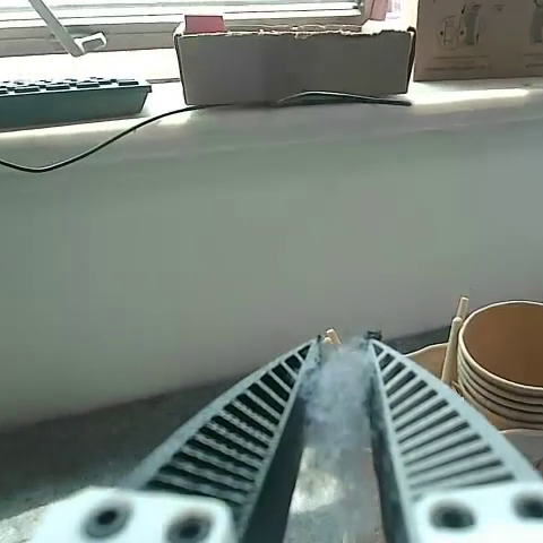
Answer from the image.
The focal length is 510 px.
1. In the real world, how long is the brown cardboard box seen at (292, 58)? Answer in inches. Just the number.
7.1
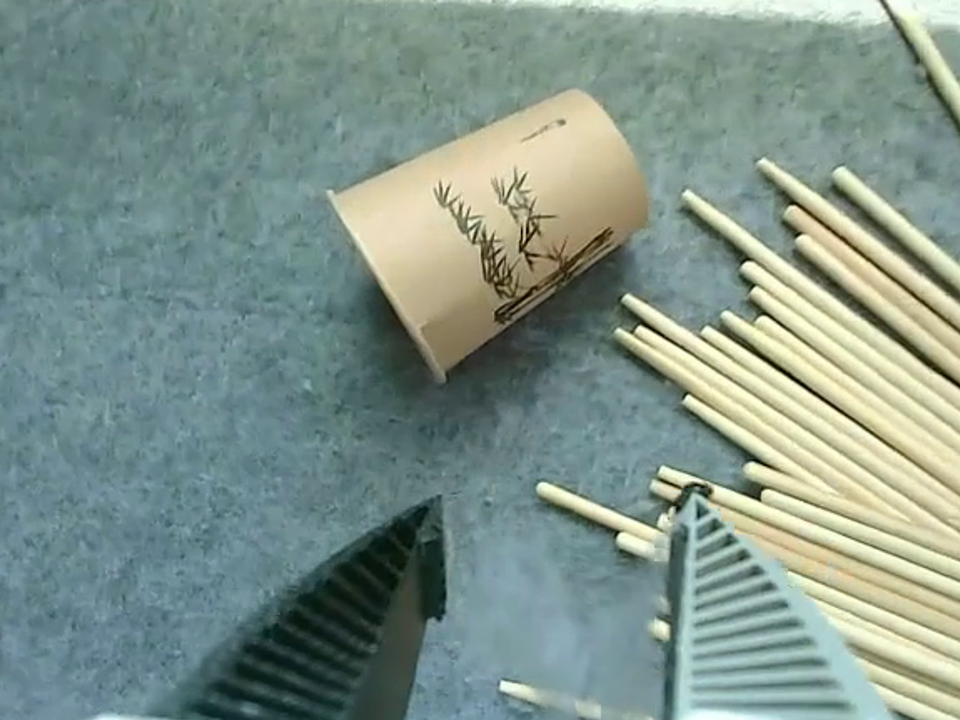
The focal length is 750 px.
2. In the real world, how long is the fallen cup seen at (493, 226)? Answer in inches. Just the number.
3.6
